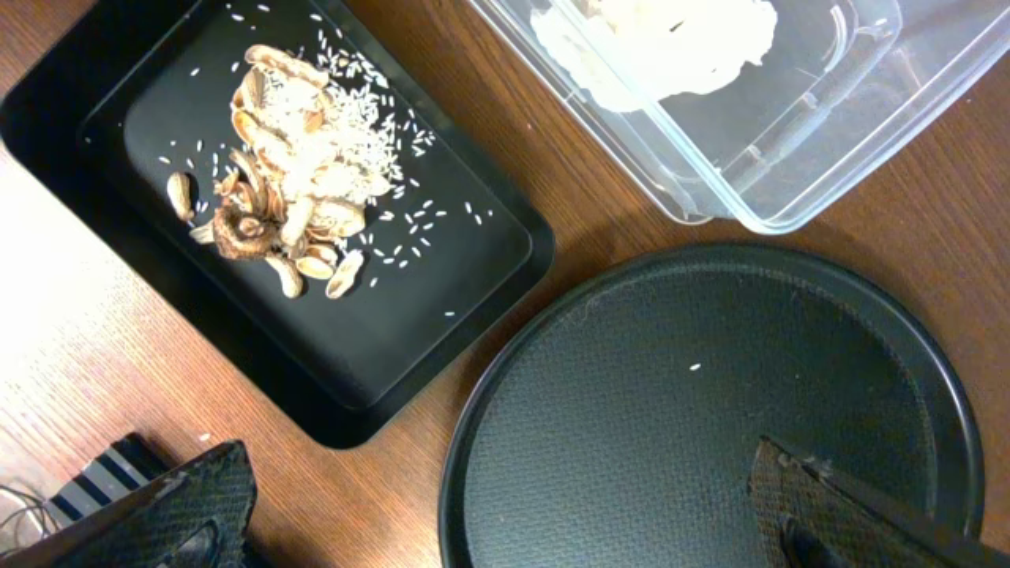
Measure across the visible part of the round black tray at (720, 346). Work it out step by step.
Real size ~ 33.9 cm
Opposite edges: (467, 406), (968, 406)
Apparent size = 968 - 467 = 501 px
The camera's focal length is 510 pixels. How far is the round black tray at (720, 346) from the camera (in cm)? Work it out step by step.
Distance = focal length * real size / apparent size = 510 * 33.9 / 501 = 34.5 cm
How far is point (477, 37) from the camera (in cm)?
31.7
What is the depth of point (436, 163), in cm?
32.3
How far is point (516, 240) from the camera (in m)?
0.331
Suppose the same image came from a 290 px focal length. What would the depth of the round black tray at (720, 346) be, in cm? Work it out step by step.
Distance = focal length * real size / apparent size = 290 * 33.9 / 501 = 19.6 cm
